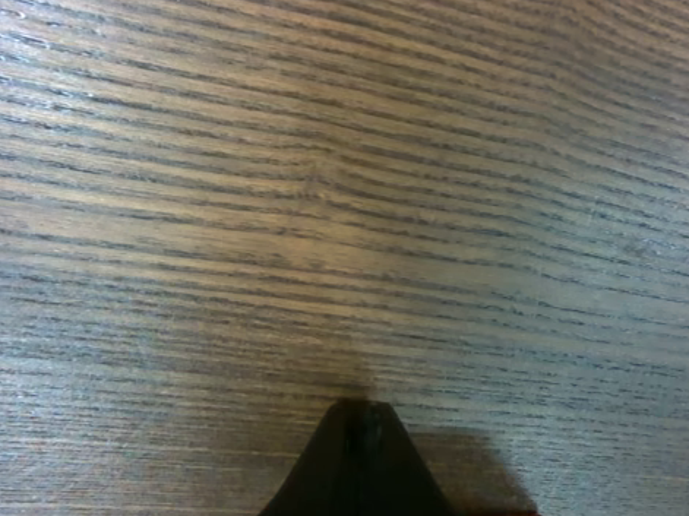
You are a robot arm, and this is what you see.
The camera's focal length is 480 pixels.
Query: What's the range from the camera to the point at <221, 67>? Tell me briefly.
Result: Maybe 77 millimeters.
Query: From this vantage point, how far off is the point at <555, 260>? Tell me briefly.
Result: The point at <555, 260> sits about 95 millimeters away.
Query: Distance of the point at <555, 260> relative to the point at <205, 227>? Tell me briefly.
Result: Straight line: 68 millimeters.
